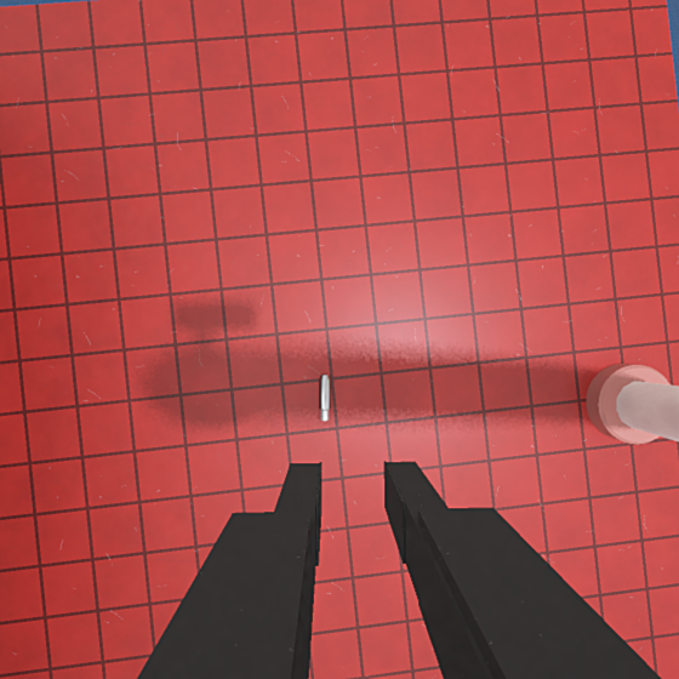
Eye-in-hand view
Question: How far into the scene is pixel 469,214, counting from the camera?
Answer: Roughly 36.4 cm

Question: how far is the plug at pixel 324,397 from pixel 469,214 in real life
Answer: Roughly 27.2 cm

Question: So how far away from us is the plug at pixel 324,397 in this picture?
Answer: Roughly 34.3 cm

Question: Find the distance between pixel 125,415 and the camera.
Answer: Roughly 34.9 cm

